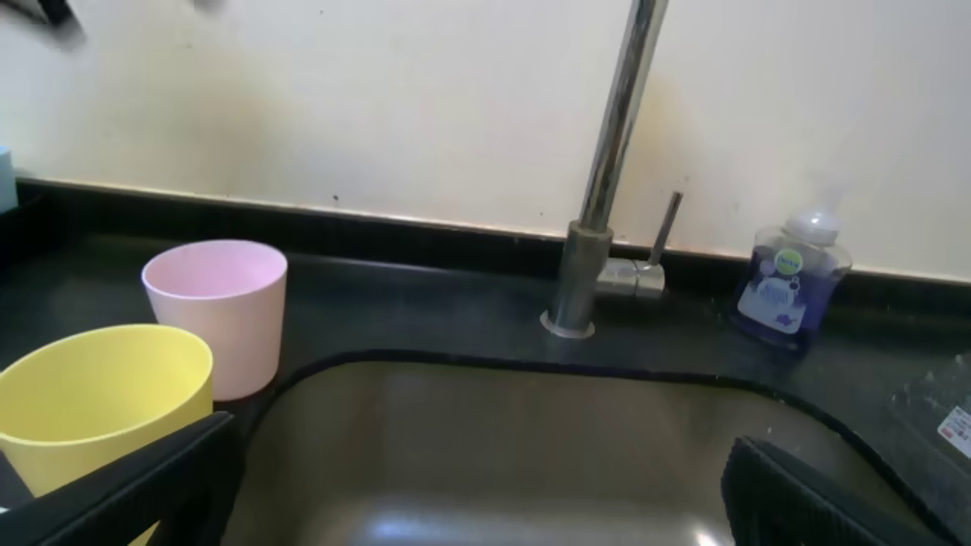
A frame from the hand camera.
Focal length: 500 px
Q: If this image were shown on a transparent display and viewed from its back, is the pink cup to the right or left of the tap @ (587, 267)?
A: Right
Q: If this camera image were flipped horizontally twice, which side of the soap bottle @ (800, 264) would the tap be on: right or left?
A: Left
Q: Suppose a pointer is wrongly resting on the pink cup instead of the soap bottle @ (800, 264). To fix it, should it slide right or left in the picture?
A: Right
